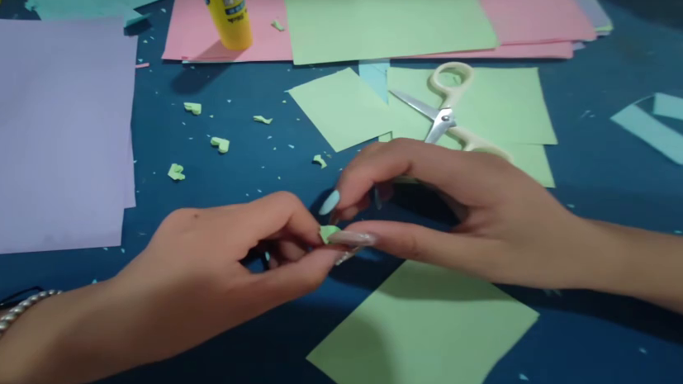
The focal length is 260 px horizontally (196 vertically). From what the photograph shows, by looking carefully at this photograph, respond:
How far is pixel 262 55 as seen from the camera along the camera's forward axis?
17.2 cm

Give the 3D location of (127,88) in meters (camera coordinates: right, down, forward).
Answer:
(-0.154, -0.099, 0.151)

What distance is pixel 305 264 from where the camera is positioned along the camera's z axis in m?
0.114

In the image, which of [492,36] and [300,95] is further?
[492,36]

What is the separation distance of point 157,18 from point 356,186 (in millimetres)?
245

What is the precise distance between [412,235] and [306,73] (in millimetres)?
163

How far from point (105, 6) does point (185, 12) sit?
7.1 centimetres

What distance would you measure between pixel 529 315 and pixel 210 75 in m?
0.277

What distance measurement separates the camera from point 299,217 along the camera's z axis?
0.360 ft

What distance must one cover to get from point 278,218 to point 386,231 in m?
0.043

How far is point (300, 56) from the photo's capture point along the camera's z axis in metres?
0.177

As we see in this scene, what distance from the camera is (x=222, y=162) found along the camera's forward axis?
157mm

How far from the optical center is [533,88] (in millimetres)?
210

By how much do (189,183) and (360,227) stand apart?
4.49 inches

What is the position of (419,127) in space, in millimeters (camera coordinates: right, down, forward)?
(51, -58, 187)

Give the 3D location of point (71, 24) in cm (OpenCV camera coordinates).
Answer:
(-21.4, -17.8, 14.7)

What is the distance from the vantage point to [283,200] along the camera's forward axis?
0.354 feet

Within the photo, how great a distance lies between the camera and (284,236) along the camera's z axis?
0.124 meters

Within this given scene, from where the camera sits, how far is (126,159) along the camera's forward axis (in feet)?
0.470
